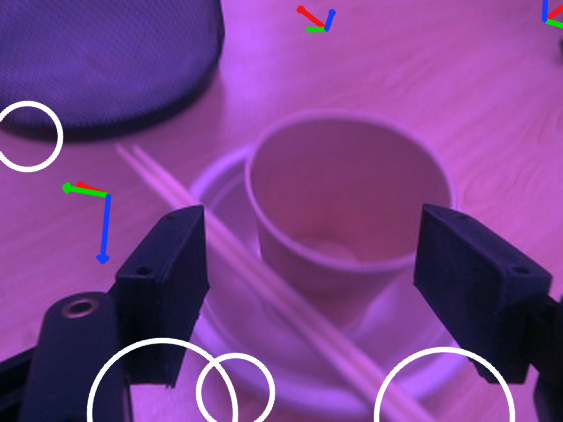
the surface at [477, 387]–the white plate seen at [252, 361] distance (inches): 4.4
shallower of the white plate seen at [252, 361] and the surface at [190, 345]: white plate seen at [252, 361]
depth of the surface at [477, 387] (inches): 7.0
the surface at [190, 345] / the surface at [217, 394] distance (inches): 1.0
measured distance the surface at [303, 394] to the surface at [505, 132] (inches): 10.2
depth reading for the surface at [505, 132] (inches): 11.6
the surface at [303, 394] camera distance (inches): 5.6
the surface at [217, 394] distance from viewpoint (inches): 6.5
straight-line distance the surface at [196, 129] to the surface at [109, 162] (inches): 2.4
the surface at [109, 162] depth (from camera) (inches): 9.5
